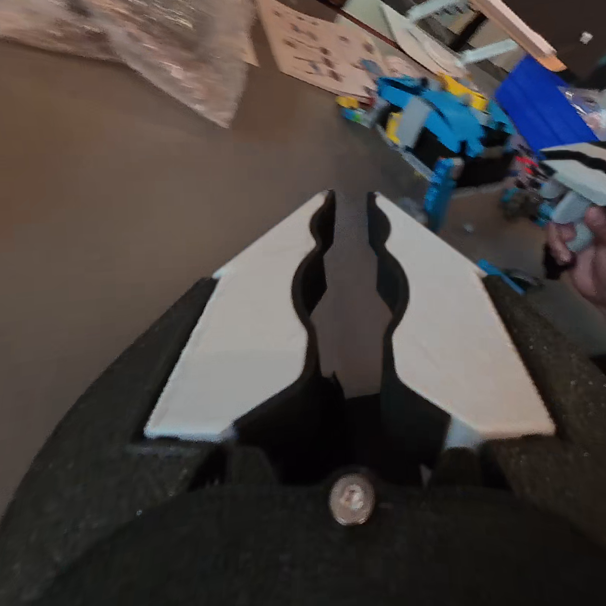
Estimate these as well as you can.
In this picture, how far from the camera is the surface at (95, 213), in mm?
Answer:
roughly 197 millimetres
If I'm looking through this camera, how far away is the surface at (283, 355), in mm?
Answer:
roughly 79 millimetres
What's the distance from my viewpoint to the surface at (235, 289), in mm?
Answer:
roughly 94 millimetres
